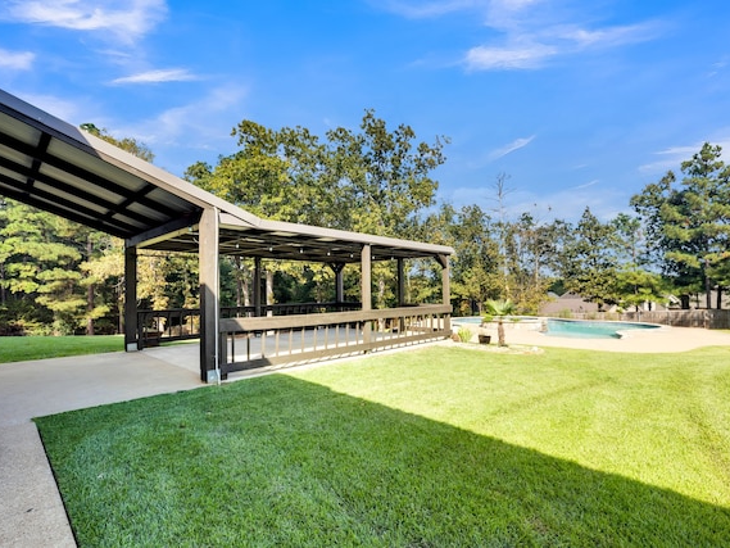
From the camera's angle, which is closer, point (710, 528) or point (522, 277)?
point (710, 528)

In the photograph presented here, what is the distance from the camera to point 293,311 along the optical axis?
12.0 meters

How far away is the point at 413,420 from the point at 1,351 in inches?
371

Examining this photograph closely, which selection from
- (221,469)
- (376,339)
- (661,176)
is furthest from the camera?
(661,176)

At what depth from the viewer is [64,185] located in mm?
5898

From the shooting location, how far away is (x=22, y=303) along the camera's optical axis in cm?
1840

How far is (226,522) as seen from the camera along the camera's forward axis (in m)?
1.98

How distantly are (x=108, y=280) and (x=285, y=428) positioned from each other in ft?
65.4

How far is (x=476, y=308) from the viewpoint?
25.3 meters

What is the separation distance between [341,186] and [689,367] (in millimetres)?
16749

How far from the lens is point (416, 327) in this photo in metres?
9.07

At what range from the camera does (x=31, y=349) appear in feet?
27.0

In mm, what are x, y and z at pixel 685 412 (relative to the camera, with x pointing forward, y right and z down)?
(3648, 3291, 1419)

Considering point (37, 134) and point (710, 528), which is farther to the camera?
point (37, 134)

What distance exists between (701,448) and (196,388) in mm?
5285

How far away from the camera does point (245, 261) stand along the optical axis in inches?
623

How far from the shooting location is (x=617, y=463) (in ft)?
8.48

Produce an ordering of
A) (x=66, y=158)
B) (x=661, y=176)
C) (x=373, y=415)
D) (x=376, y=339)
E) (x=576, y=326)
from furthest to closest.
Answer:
(x=661, y=176), (x=576, y=326), (x=376, y=339), (x=66, y=158), (x=373, y=415)

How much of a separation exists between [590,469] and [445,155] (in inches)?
879

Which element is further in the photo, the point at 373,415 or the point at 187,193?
the point at 187,193

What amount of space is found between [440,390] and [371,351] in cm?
302

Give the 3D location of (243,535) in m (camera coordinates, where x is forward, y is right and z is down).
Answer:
(1.87, -0.62, 1.34)

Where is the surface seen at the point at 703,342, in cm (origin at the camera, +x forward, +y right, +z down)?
(967, 922, 185)
